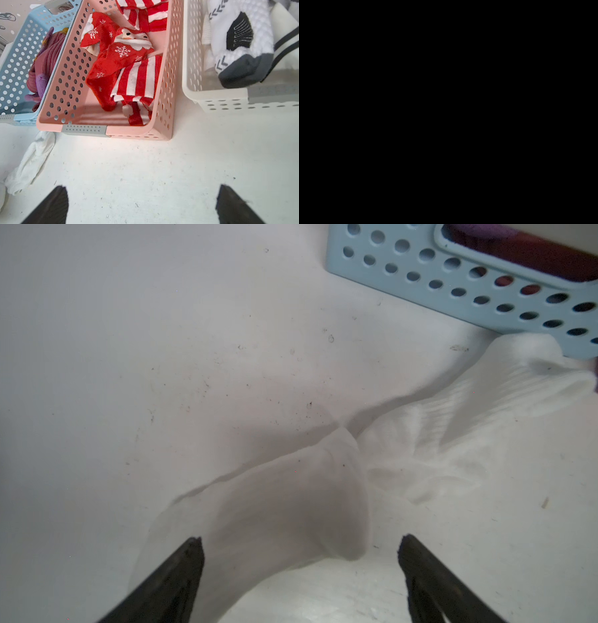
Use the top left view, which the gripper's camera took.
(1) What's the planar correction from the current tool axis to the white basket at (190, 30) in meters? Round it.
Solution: Go 0.07 metres right and 0.03 metres up.
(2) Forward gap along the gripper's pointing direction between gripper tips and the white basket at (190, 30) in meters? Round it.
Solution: 0.21 metres along the approach axis.
